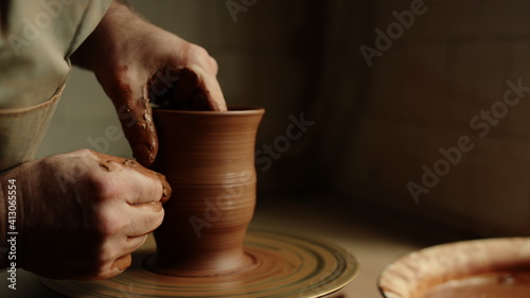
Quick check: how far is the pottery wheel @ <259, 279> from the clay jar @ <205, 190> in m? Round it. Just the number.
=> 0.09
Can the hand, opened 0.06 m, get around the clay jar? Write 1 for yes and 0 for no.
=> 0
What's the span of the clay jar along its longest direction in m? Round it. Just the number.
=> 0.14
